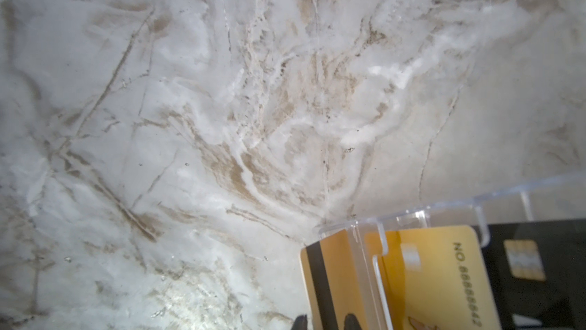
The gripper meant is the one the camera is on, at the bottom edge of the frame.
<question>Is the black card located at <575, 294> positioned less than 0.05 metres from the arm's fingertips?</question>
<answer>No.</answer>
